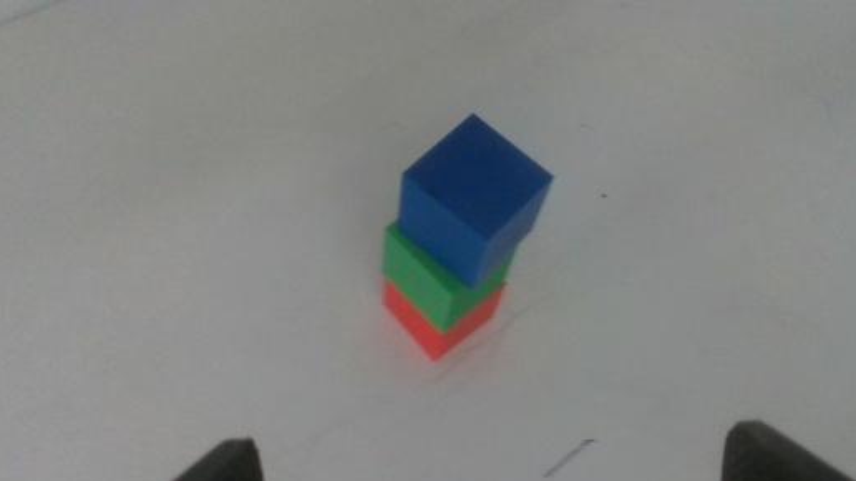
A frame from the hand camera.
the blue cube seen at (x=471, y=184) width (real): 6.3 cm
